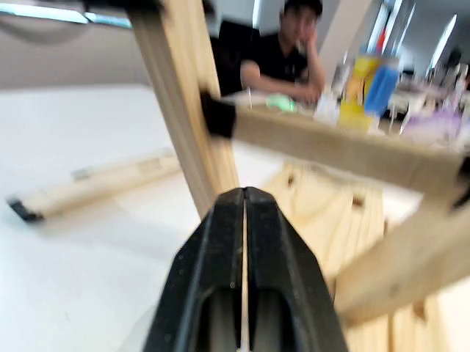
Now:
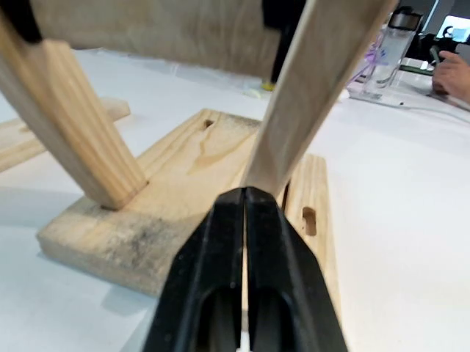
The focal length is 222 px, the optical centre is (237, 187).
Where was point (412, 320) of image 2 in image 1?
out of view
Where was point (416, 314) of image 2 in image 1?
out of view
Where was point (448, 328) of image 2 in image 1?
out of view
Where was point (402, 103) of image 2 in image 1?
out of view
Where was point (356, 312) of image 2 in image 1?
out of view
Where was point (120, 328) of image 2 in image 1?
out of view
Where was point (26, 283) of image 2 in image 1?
[140, 323]
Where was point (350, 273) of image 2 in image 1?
out of view
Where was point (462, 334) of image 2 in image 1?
out of view
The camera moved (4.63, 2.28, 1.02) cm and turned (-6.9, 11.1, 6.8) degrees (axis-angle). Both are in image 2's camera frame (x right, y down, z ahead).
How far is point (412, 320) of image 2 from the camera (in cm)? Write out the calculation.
In image 1: out of view, so can't triangulate
Depth by eye ≈ 14.2 cm
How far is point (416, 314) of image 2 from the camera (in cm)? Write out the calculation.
In image 1: out of view, so can't triangulate
Depth by eye ≈ 14.6 cm
